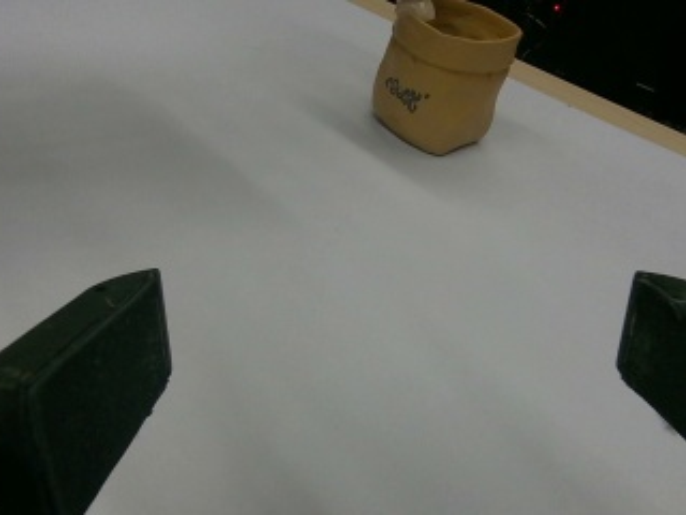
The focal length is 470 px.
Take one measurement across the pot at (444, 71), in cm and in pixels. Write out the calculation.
True span ~ 7.7 cm
Edges: (384, 56), (498, 94)
Span in the image = sqrt((498 - 384)**2 + (94 - 56)**2) = 120 px
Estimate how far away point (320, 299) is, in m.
0.212
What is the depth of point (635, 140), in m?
0.358
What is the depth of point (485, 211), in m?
0.273
